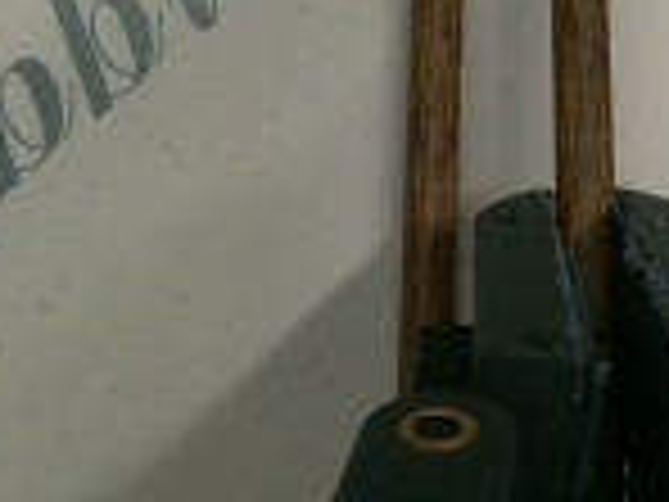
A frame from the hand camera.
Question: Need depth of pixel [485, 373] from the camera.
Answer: Roughly 74mm

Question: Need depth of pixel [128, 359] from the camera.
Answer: Roughly 117mm

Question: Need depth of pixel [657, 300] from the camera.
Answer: Roughly 77mm

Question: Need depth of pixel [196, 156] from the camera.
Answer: Roughly 123mm

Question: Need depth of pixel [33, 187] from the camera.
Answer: Roughly 123mm

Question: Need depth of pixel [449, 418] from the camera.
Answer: Roughly 71mm

